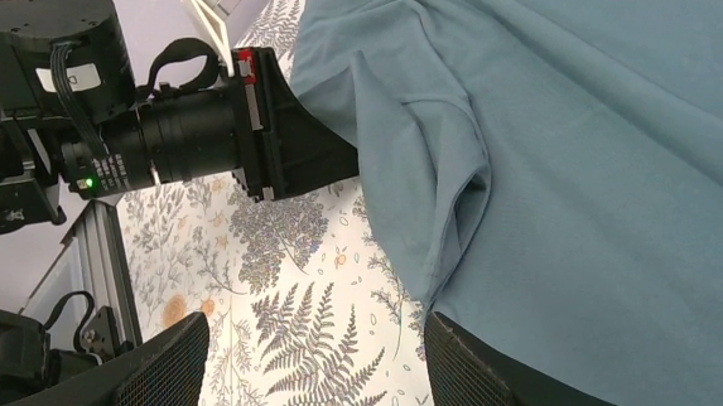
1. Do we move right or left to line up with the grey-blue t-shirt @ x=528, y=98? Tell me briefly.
Should be right.
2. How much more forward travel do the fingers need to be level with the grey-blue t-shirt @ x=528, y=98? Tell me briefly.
20.2 cm along the approach axis.
